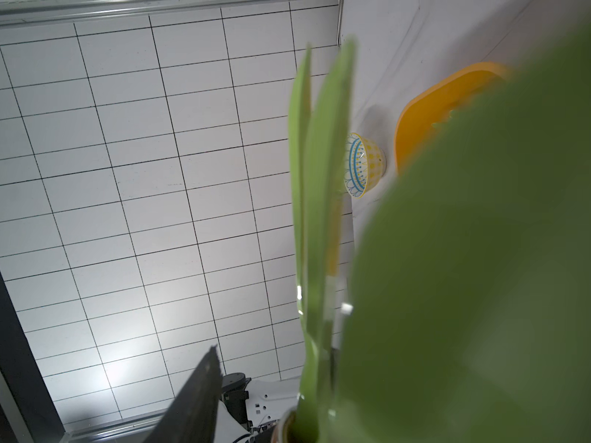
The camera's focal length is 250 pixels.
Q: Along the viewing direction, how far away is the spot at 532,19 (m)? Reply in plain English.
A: The spot at 532,19 sits about 0.248m away.
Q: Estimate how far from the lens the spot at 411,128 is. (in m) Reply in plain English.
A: Maybe 0.345m.
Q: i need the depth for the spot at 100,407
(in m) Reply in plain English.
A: I'd estimate 0.669m.
